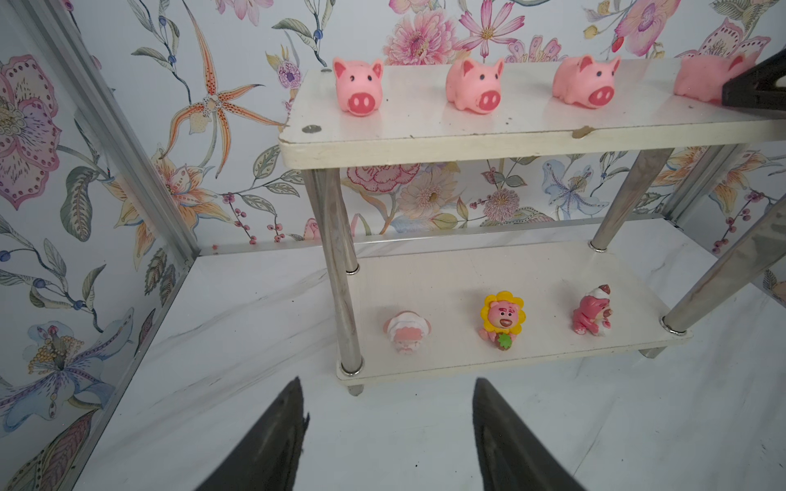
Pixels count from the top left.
For the whitish round-headed figurine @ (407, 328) to reach the pink pig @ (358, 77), which vertical direction in the image does it need to move? Answer in JSON.
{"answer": "up"}
in the photo, does the two-tier white chrome-legged rack @ (416, 130) have to go down or up to get to the whitish round-headed figurine? Answer in JSON.
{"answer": "down"}
Depth relative to the camera, the pink pig vs the whitish round-headed figurine: closer or farther? Answer in JSON.
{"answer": "closer"}
In this wrist-camera image, is the two-tier white chrome-legged rack @ (416, 130) closer to the camera than the whitish round-headed figurine or farther from it? Answer in JSON.
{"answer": "closer"}
In the robot's view, is the pink pig wider than 7 cm? Answer in JSON.
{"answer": false}
